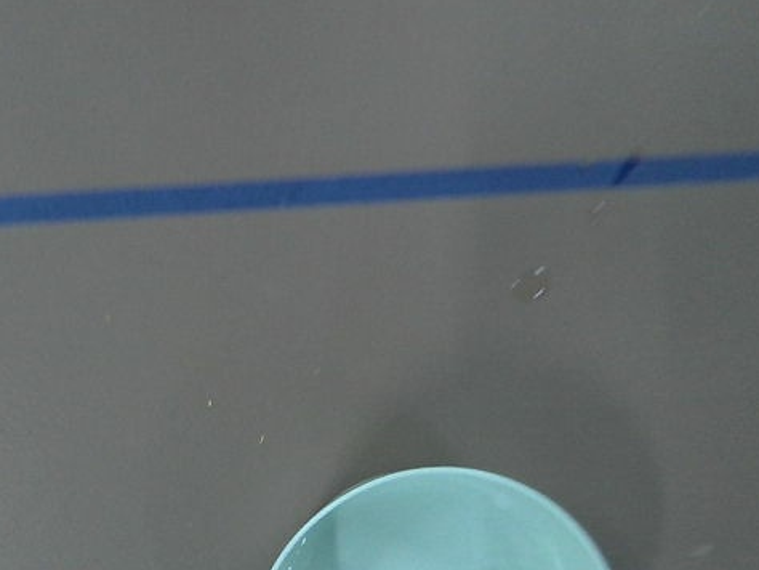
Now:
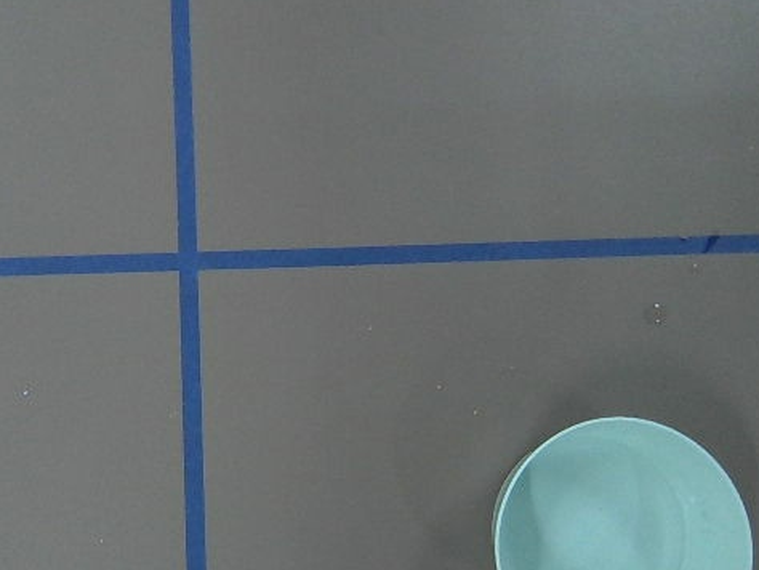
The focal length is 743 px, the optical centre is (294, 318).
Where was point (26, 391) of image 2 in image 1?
out of view
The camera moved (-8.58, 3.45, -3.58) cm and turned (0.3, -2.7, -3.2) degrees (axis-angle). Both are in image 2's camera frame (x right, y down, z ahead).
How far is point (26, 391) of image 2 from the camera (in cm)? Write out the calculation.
Match in image 1: out of view, so can't triangulate
Depth by eye: about 39.1 cm
